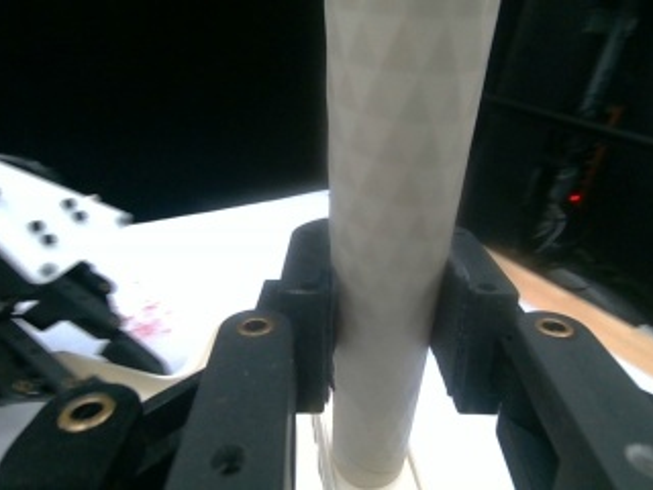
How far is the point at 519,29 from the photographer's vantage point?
4.021ft

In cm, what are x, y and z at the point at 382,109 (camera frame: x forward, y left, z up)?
(6.6, -0.9, 2.0)

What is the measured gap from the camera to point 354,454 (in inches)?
4.62

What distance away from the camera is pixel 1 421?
0.270 metres

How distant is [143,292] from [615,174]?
1.821 metres

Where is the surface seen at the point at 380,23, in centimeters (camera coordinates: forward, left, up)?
(6.0, -0.7, 3.0)

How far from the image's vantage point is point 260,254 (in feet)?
1.540

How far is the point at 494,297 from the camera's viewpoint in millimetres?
75

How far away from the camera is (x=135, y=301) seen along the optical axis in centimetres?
38.2

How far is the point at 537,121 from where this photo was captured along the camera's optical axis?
3.604ft

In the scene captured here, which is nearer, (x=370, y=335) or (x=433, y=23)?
(x=433, y=23)

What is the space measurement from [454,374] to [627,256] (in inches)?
75.90

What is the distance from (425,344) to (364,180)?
4.1 centimetres

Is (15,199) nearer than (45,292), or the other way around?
(15,199)

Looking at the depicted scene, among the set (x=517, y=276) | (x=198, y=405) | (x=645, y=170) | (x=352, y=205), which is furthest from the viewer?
(x=645, y=170)

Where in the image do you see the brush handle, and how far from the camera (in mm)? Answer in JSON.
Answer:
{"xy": [394, 205], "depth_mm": 74}

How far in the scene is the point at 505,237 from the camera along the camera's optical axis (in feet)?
5.174
